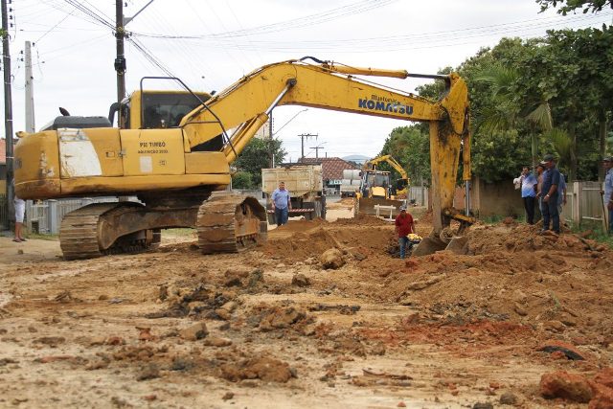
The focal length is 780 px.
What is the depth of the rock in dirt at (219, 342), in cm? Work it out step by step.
Edge pixels: (204, 341), (232, 342)
Physical size ≈ 24.7 cm
Apparent size = sqrt((232 - 204)^2 + (342 - 341)^2) = 28 px
Depth = focal length * physical size / apparent size = 780 * 24.7 / 28 = 688.1 cm
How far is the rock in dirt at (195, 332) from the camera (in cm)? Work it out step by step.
Edge pixels: (180, 337), (207, 326)
Physical size ≈ 25.4 cm
Apparent size = sqrt((207 - 180)^2 + (337 - 326)^2) = 29 px
Depth = focal length * physical size / apparent size = 780 * 25.4 / 29 = 683.2 cm
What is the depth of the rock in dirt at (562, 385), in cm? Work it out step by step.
Edge pixels: (539, 383), (593, 389)
Physical size ≈ 36.7 cm
Apparent size = sqrt((593 - 539)^2 + (389 - 383)^2) = 54 px
Depth = focal length * physical size / apparent size = 780 * 36.7 / 54 = 530.1 cm
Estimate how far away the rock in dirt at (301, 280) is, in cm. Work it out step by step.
Edge pixels: (291, 280), (310, 280)
Physical size ≈ 26.2 cm
Apparent size = 310 - 291 = 19 px
Depth = focal length * physical size / apparent size = 780 * 26.2 / 19 = 1075.6 cm
